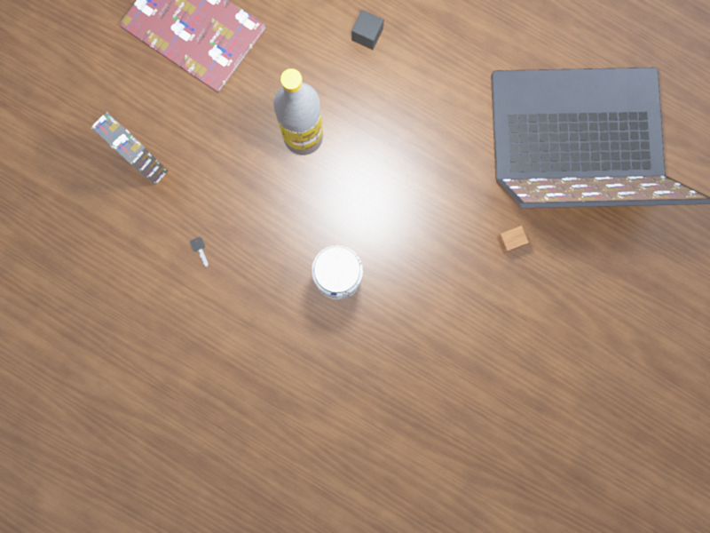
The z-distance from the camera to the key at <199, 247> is 139 centimeters.
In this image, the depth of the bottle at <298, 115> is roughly 121 centimeters.
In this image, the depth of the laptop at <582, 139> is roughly 141 centimeters.
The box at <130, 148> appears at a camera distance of 125 centimeters.
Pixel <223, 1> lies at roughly 144 centimeters from the camera.
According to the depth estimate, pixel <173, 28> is 143 centimeters from the camera.
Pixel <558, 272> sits 140 centimeters from the camera.
